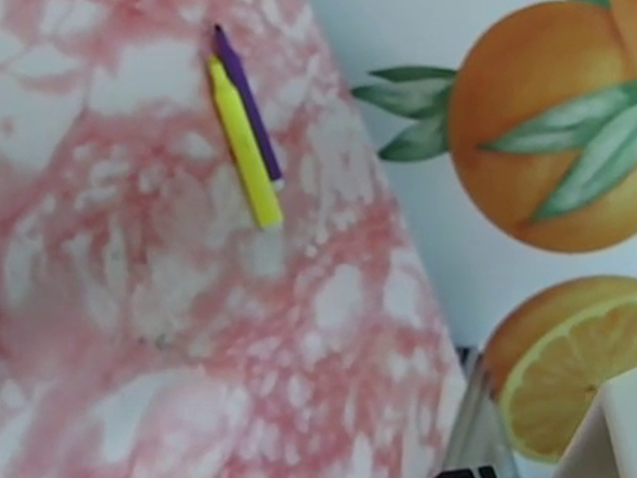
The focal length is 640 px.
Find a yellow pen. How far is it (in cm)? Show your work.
Location: (262, 199)
Edge pixels: (211, 56), (272, 225)
Apparent span = sqrt((272 - 211)^2 + (225 - 56)^2) = 180 px
Physical span ≈ 11.9 cm
Distance = focal length * physical span / apparent span = 640 * 11.9 / 180 = 42.3 cm
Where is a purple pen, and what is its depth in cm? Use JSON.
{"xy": [225, 53], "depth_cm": 43.2}
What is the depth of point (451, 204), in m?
0.667
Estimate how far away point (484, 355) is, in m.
0.714
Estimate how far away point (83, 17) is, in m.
0.346
